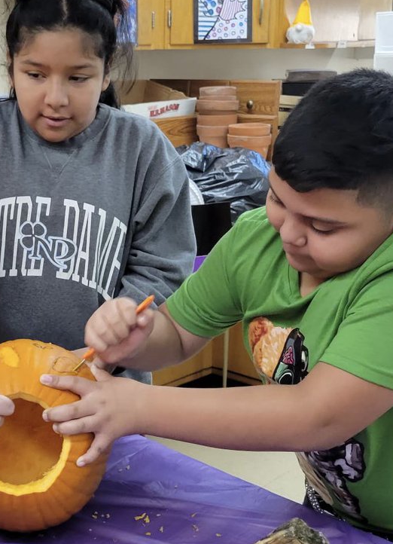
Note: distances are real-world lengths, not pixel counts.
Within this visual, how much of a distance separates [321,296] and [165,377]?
2.38 meters

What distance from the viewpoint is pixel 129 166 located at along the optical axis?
1.42 m

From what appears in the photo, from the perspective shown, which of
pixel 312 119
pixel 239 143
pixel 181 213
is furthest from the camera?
pixel 239 143

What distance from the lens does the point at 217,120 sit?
3.69m

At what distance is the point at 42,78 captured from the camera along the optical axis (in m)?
1.29

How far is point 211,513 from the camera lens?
1.05 m

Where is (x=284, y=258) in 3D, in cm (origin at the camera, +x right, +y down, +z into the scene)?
(12, -2, 109)

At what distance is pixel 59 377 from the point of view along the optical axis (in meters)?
0.96

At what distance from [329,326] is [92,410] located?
0.30 m

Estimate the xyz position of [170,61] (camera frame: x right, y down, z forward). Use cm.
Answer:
(-12, -101, 390)

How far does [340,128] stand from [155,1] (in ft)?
9.03

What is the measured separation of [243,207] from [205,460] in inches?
37.8

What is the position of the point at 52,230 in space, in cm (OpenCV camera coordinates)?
(-24, -7, 138)

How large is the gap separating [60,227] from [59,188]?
7 centimetres

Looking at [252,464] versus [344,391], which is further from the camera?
[252,464]

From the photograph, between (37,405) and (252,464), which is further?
(252,464)

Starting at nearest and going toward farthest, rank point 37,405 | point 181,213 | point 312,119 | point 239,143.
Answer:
point 312,119, point 37,405, point 181,213, point 239,143

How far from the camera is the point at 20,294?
1.39m

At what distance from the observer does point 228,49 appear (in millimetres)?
4088

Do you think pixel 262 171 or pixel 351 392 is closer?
pixel 351 392

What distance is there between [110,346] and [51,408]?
11 centimetres

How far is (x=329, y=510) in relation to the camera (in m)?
1.15

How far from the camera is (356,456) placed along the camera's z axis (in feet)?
3.31
